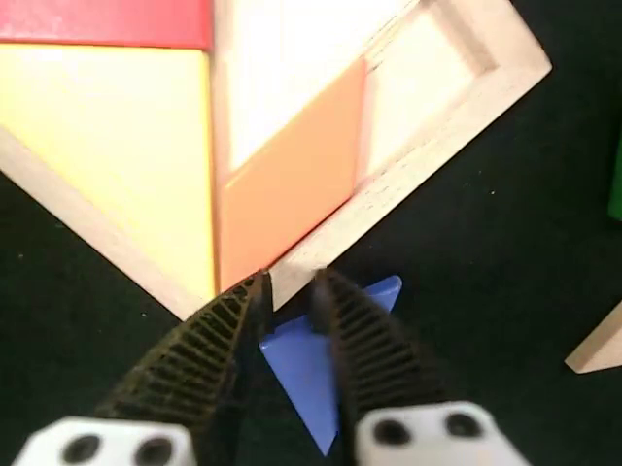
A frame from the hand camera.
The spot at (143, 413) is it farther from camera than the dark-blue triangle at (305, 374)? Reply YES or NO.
NO

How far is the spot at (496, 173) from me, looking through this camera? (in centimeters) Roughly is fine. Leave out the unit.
13

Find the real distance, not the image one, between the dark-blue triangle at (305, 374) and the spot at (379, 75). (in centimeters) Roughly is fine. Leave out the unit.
9

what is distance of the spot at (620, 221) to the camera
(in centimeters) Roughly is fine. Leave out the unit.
14

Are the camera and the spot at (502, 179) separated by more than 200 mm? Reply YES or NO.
NO

